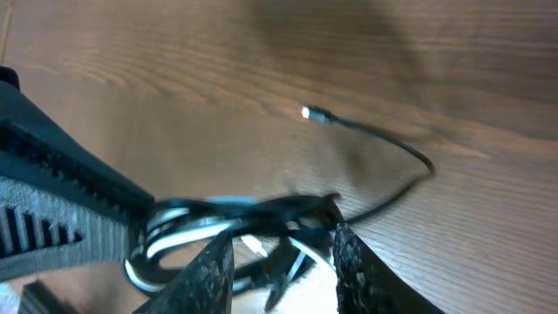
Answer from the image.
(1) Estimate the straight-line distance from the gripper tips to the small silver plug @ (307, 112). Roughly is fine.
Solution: about 0.20 meters
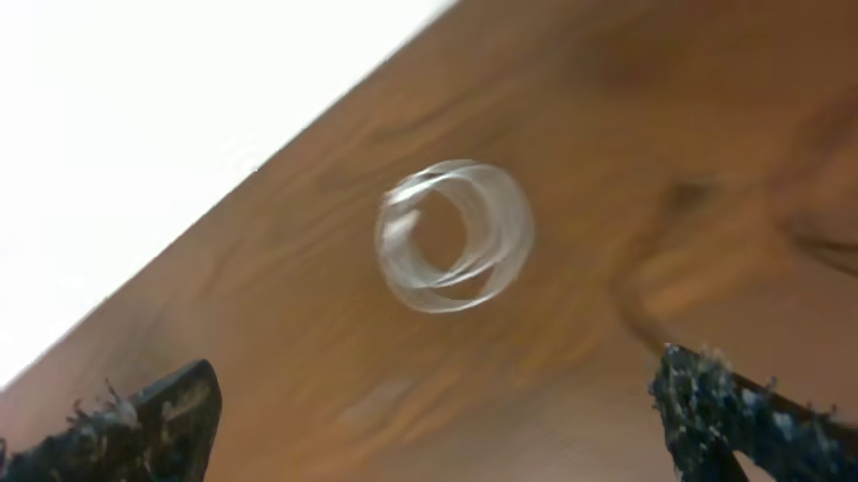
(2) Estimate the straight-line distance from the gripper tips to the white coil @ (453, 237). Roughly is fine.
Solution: about 0.30 meters
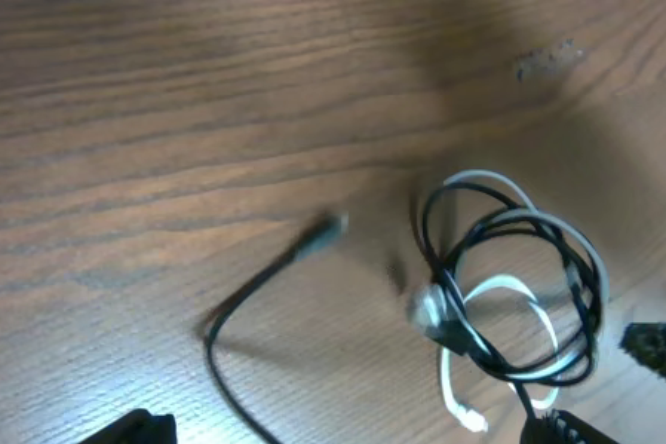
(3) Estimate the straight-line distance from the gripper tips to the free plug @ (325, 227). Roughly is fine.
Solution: about 0.19 meters
